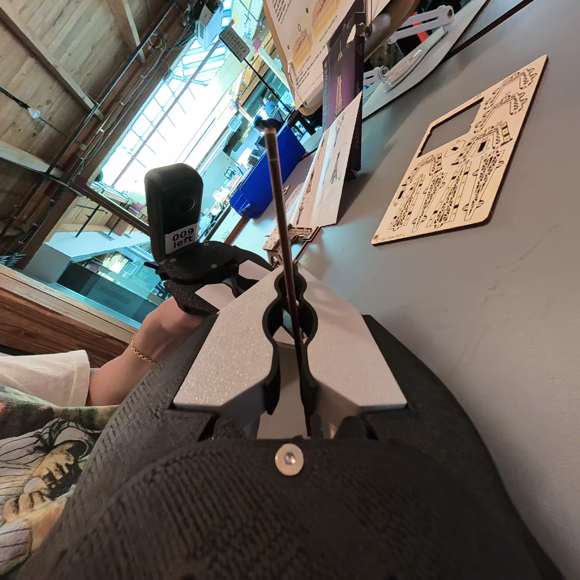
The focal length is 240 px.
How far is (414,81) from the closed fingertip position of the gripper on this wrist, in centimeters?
43.0

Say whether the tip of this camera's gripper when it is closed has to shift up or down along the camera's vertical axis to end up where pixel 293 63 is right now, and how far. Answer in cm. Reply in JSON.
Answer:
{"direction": "up", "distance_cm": 43.5}

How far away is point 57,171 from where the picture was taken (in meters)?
4.179

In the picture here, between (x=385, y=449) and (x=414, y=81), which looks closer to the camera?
(x=385, y=449)

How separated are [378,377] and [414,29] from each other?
1.719 ft

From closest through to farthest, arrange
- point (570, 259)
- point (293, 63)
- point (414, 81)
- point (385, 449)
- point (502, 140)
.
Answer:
point (385, 449), point (570, 259), point (502, 140), point (414, 81), point (293, 63)

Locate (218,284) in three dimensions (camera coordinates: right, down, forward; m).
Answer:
(-0.066, -0.005, 0.225)

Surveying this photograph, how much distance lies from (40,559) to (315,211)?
0.373 metres

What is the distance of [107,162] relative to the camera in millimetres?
4986

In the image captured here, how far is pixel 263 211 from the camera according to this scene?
82.2 centimetres

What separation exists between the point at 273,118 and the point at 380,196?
16.994 feet

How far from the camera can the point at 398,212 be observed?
0.217m

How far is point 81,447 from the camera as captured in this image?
0.253 m

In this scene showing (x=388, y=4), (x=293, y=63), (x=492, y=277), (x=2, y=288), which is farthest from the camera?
(x=2, y=288)

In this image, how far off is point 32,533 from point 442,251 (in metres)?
0.362

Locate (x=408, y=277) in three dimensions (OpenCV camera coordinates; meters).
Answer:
(0.082, -0.008, 0.169)

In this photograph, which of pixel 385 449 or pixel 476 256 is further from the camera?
pixel 476 256

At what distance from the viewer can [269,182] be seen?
2.640 feet

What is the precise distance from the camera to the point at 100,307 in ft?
15.209

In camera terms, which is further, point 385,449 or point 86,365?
point 86,365

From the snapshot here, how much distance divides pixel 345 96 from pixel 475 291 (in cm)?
34.0

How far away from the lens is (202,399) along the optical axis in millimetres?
65

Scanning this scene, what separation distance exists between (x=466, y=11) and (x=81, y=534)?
656 mm

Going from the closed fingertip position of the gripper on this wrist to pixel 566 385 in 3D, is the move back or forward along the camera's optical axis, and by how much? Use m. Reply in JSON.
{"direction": "back", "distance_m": 0.067}

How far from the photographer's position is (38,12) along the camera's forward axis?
2694mm

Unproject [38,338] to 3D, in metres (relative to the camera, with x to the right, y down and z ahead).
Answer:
(-0.865, 0.166, 0.837)

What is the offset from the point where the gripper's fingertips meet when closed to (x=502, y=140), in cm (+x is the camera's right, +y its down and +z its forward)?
(14.8, -9.0, 1.7)
